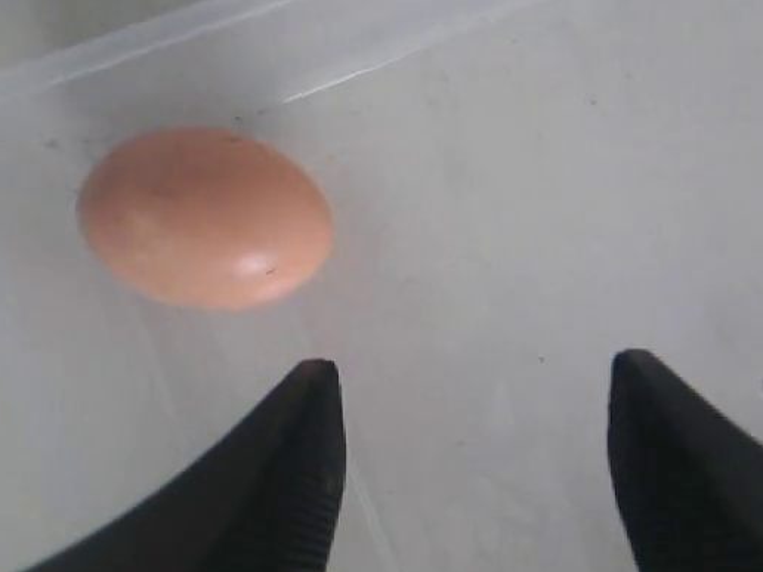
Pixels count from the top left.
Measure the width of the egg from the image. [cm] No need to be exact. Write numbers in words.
Six centimetres
